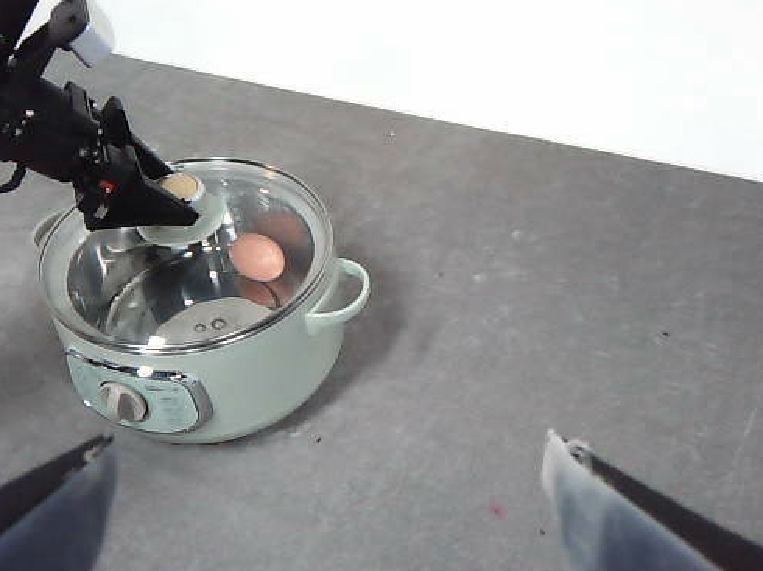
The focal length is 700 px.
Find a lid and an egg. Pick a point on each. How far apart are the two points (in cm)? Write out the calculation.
Lid: at (131, 288), depth ≈ 66.1 cm
Egg: at (256, 254), depth ≈ 65.7 cm
Gap across the image ≈ 12.2 cm
Depth gap = 66.1 - 65.7 = 0.4 cm
Total distance = √(gap across the image² + depth gap²) = √(12.2² + 0.4²) = 12.2 cm
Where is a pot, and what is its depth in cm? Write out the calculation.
Pixel: (172, 352)
Opposite edges: (67, 360), (334, 245)
Apparent span = √((334 - 67)² + (360 - 245)²) = 291 px
True span ≈ 22.9 cm
Distance = focal length · true span / apparent span = 700 · 22.9 / 291 = 55.1 cm
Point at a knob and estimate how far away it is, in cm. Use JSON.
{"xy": [123, 405], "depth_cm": 53.5}
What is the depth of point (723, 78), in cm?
75.4
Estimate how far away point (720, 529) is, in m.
0.099
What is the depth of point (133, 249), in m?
0.648
